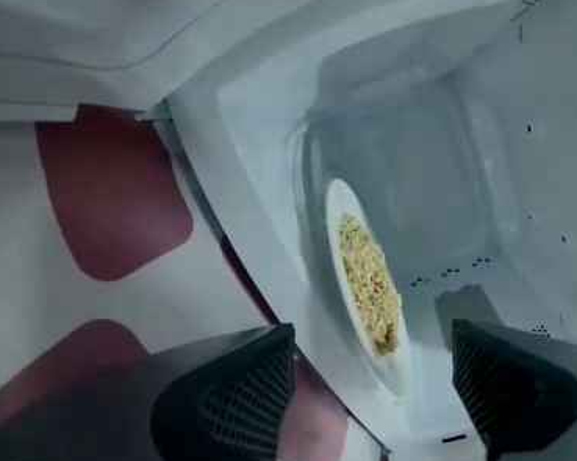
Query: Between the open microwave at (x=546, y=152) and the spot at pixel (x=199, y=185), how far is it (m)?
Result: 0.254 m
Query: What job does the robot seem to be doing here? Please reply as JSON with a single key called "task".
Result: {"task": "putting a plate of food into a microwave or taking it out"}
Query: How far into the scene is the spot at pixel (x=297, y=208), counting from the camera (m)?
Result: 0.136 m
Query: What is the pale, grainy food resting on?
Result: a white plate
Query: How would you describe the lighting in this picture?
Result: dim, with a cool bluish tint
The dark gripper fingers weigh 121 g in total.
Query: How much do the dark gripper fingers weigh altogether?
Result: The dark gripper fingers weigh 121 g in total.
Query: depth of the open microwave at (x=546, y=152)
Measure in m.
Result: 0.105 m
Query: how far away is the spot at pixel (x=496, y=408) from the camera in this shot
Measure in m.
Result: 0.046 m
